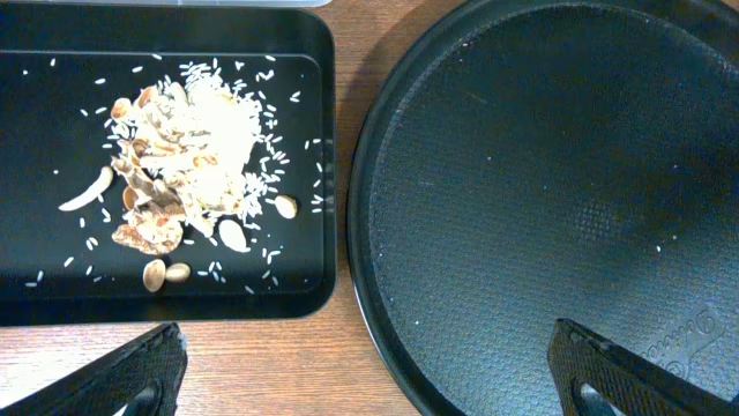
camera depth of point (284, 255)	25.8 centimetres
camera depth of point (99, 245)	24.9 centimetres
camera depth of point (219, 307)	23.5 centimetres
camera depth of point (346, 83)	27.3 centimetres
